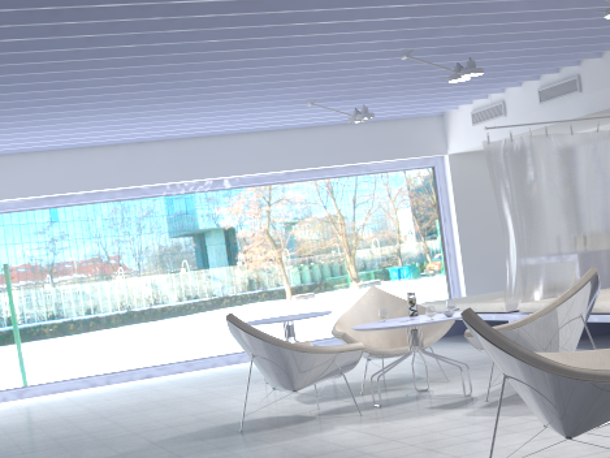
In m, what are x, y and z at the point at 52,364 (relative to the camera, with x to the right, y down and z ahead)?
(-2.92, 1.58, 13.37)

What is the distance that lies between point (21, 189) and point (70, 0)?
6.00 meters

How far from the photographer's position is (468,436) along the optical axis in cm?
599

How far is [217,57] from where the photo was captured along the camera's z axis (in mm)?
7996

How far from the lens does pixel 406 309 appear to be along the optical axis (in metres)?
8.94

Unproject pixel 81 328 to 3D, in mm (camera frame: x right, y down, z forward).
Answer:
(-2613, 1166, 13505)

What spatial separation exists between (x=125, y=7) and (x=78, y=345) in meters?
7.73

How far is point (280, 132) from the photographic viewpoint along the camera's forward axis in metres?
12.6

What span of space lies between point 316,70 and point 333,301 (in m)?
5.98

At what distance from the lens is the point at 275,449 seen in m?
6.41

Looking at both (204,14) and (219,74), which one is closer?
(204,14)

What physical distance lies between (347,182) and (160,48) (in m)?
7.40

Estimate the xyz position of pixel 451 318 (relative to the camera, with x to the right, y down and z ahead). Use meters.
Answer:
(0.95, 0.57, 7.40)

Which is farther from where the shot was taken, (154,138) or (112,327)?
(112,327)

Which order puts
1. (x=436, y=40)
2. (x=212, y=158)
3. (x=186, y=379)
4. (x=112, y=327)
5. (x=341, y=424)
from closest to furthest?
(x=341, y=424), (x=436, y=40), (x=186, y=379), (x=212, y=158), (x=112, y=327)

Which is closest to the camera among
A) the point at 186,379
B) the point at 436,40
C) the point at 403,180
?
the point at 436,40

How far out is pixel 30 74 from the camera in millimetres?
7916

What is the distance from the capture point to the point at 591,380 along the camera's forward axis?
13.8 ft

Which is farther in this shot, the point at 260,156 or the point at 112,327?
the point at 112,327

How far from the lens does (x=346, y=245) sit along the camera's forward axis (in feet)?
48.2

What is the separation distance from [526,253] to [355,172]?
3.14 metres

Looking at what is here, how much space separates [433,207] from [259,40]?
770cm

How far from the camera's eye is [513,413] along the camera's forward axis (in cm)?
657
